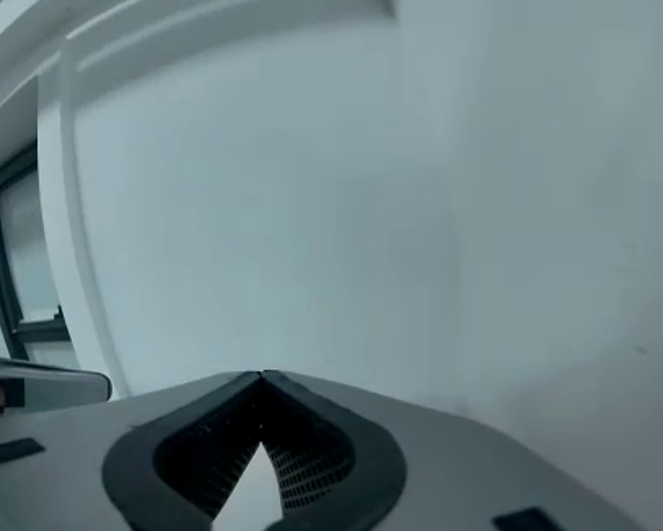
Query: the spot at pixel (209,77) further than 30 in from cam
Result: No.
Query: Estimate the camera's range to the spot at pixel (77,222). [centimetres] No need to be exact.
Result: The spot at pixel (77,222) sits about 40 cm away.
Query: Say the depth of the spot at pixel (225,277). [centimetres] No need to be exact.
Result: The spot at pixel (225,277) sits about 51 cm away.
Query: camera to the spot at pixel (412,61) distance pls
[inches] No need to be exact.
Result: Somewhere near 19 in.
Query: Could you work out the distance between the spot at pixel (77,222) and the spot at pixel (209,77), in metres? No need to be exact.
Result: Estimated: 0.50 m.
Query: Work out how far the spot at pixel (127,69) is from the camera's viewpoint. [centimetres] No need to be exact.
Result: It's about 38 cm away.
